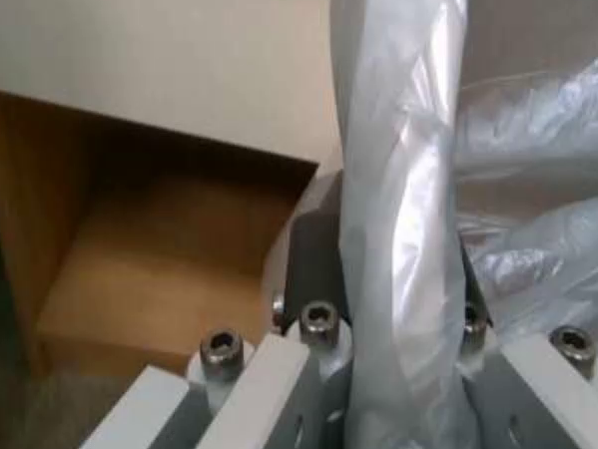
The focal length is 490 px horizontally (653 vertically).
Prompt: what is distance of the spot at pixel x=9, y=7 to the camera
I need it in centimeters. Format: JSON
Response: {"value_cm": 28.9}

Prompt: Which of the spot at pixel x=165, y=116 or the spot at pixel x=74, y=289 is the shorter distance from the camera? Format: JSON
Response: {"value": "spot at pixel x=165, y=116"}

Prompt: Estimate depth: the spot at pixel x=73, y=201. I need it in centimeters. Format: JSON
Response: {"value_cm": 52.1}

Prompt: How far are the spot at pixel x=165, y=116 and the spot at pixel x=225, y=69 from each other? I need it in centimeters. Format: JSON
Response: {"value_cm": 5.1}

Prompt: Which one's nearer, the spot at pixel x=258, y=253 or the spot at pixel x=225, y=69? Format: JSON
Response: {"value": "spot at pixel x=225, y=69"}

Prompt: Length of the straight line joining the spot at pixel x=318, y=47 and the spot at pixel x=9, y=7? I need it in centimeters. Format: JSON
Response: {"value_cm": 18.3}

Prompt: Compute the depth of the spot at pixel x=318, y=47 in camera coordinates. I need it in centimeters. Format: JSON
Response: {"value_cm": 29.4}

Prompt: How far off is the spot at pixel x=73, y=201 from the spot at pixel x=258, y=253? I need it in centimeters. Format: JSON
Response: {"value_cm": 20.2}

